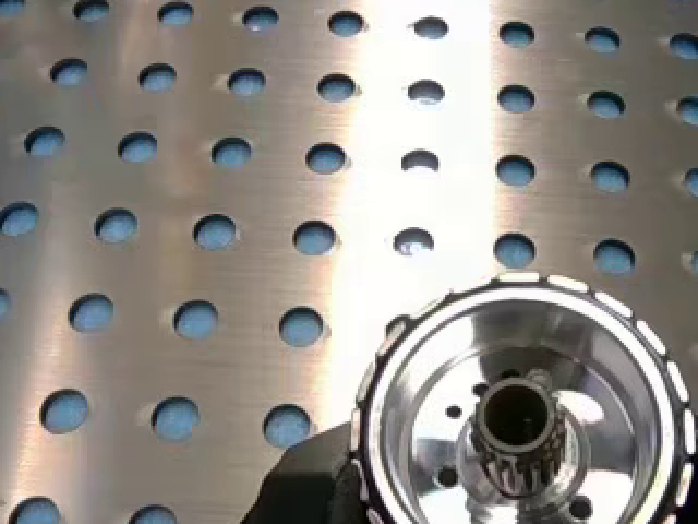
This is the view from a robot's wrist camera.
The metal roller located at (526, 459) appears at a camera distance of 89 millimetres.
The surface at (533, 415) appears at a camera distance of 94 millimetres.
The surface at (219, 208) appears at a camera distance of 138 millimetres.
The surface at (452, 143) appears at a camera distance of 143 millimetres.
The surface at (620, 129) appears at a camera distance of 141 millimetres.
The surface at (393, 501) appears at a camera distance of 93 millimetres.
